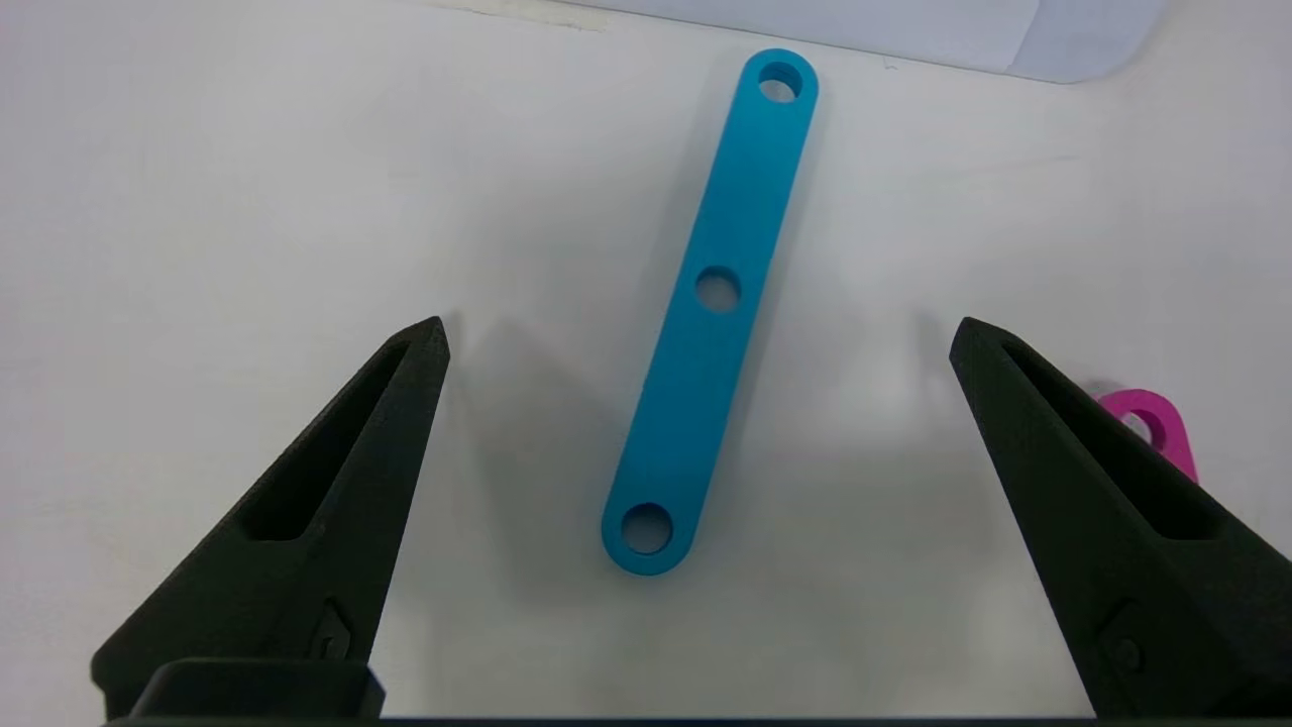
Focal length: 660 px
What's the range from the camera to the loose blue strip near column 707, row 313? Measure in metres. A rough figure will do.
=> 0.14 meters
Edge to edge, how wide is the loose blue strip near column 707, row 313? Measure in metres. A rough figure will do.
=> 0.02 meters
